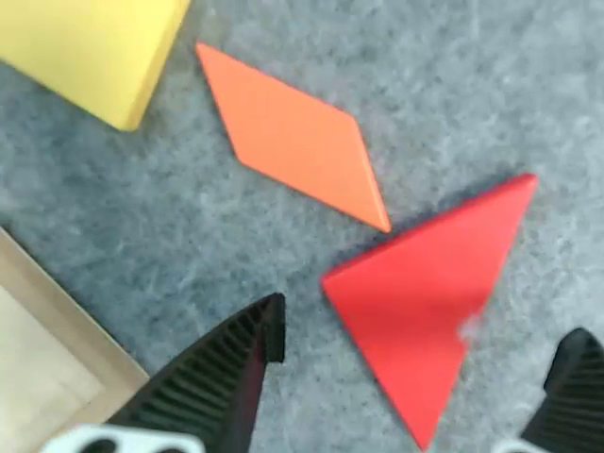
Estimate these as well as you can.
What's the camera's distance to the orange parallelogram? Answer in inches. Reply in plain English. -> Relative to the camera, the orange parallelogram sits at a depth of 4.8 inches.
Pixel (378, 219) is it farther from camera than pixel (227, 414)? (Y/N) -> Y
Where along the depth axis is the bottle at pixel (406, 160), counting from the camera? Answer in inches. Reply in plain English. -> I can't tell, because I don't see any bottle.
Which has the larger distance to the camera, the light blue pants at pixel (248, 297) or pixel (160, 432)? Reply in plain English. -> I can't find the light blue pants in this picture.
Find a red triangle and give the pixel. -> (429, 284)
